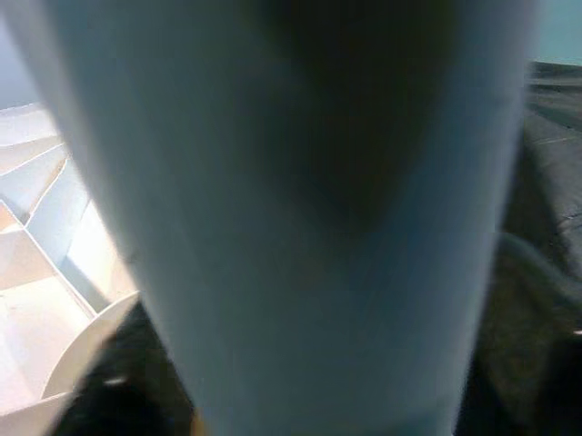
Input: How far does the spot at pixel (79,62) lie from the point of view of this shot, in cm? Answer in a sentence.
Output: The spot at pixel (79,62) is at a depth of 6.2 cm.
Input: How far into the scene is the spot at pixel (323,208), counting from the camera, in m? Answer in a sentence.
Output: From the viewpoint of this photo, the spot at pixel (323,208) is 0.056 m away.
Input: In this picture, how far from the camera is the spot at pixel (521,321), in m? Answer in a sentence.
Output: The spot at pixel (521,321) has a depth from the camera of 0.066 m.
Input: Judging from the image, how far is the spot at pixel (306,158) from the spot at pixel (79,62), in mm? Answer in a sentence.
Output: The Euclidean distance from the spot at pixel (306,158) to the spot at pixel (79,62) measures 43 mm.
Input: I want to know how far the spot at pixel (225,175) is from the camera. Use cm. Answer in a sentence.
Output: The distance from the camera to the spot at pixel (225,175) is 6.3 cm.
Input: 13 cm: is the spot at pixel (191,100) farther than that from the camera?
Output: No
